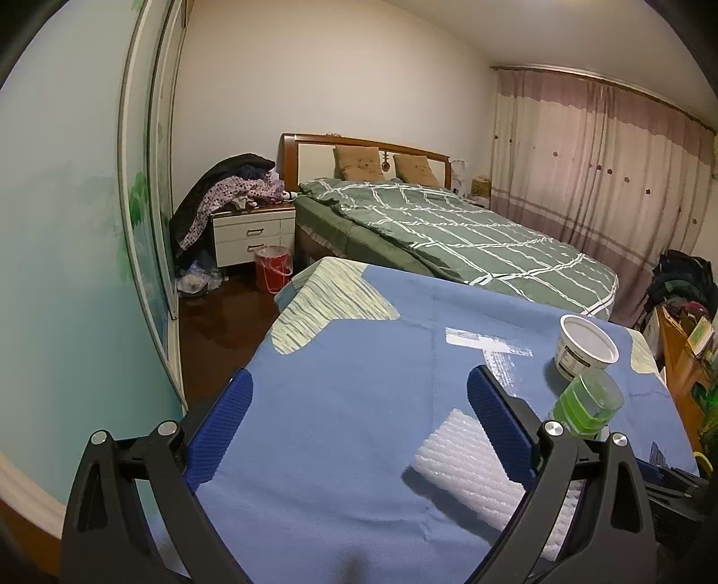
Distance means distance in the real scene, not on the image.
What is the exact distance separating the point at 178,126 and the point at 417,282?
2.123 meters

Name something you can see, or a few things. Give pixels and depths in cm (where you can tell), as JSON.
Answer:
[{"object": "foam net", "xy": [467, 467]}, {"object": "green checked cover", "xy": [449, 234], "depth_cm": 140.3}, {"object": "red bin", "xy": [272, 267], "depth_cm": 173.1}, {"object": "jar", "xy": [588, 407]}, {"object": "nightstand", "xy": [251, 236], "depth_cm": 173.9}]

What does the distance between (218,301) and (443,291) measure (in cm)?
164.1

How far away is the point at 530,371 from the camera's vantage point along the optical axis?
0.848ft

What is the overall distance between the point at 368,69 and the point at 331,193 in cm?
136.3

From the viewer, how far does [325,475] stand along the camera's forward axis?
0.156 meters

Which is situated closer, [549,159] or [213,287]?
[213,287]

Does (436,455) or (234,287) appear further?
(234,287)

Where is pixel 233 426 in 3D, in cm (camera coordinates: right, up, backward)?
(-4.4, -4.7, -8.5)

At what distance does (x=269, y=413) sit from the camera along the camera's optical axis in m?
0.195

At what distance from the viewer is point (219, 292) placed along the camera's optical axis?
173.4cm

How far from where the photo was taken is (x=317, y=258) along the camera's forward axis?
170.2cm

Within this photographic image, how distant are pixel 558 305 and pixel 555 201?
2380 mm

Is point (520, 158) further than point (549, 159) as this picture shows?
Yes

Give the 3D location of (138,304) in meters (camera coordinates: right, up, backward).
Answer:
(-0.613, -0.023, -0.602)

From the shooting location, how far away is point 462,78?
2.310 metres

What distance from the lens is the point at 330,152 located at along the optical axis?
2.064 m

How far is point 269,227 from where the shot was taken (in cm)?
177.9
